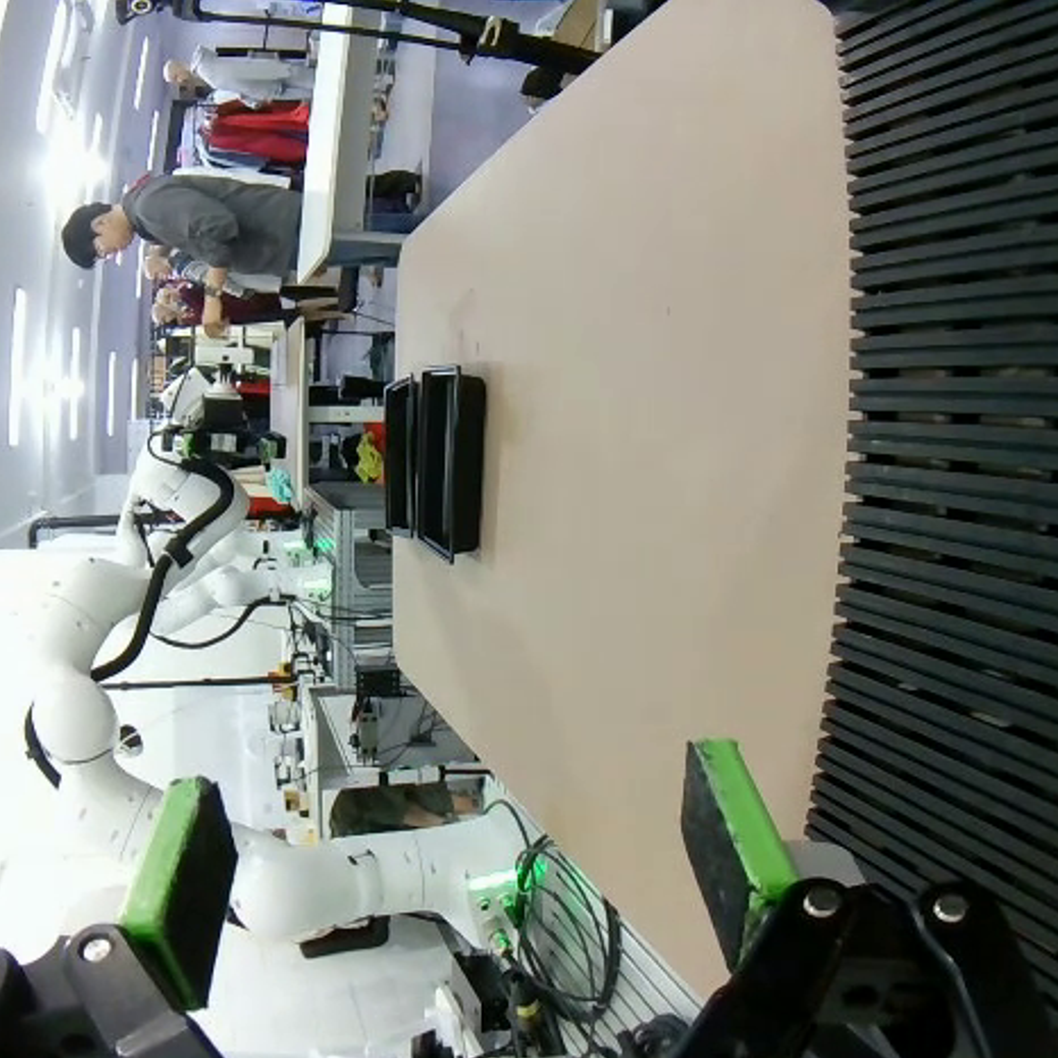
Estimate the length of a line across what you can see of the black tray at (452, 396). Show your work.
Real size ≈ 19.5 cm
Edge pixels: (445, 559), (452, 366)
Size in the image = √((452 − 445)² + (559 − 366)²) = 193 px
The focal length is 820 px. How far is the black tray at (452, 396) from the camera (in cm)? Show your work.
Distance = focal length × real size ÷ size in the image = 820 × 19.5 ÷ 193 = 82.8 cm
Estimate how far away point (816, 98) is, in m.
0.32
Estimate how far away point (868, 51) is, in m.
0.25
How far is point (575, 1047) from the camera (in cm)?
91.4
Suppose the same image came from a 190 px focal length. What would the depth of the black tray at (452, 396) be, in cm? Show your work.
Distance = focal length × real size ÷ size in the image = 190 × 19.5 ÷ 193 = 19.2 cm
